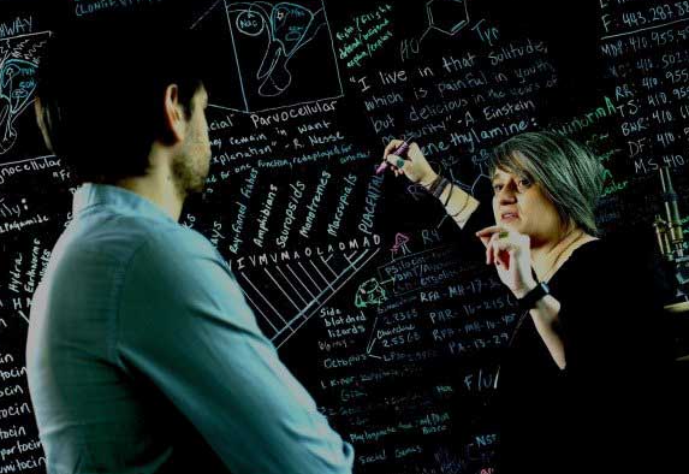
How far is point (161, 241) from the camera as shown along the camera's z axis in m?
1.02

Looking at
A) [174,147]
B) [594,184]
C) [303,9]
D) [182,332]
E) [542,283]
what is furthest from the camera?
[303,9]

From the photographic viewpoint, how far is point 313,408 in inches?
42.4

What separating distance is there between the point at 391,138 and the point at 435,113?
0.25 meters

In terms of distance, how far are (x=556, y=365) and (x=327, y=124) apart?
1532mm

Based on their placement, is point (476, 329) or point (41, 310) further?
point (476, 329)

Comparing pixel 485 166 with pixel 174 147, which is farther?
pixel 485 166

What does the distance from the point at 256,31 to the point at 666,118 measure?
2030mm

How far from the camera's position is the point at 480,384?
3.10m

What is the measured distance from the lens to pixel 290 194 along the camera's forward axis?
3.15 meters

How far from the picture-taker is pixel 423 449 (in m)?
3.07

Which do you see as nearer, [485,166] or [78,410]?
[78,410]

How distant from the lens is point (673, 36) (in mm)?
3323

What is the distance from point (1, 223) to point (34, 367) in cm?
231

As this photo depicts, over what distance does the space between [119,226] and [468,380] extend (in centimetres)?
235

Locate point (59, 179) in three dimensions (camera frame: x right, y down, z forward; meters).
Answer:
(-1.33, -0.27, 3.14)

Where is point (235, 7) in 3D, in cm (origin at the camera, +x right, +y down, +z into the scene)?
(-52, -108, 319)

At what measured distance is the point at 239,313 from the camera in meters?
1.04

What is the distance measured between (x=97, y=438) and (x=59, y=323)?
19cm

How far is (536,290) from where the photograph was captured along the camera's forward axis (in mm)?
2150

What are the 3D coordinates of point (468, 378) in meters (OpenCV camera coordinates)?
(0.58, 0.66, 3.11)

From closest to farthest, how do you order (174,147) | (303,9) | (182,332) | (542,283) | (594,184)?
(182,332) → (174,147) → (542,283) → (594,184) → (303,9)

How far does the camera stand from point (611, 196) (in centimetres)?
324
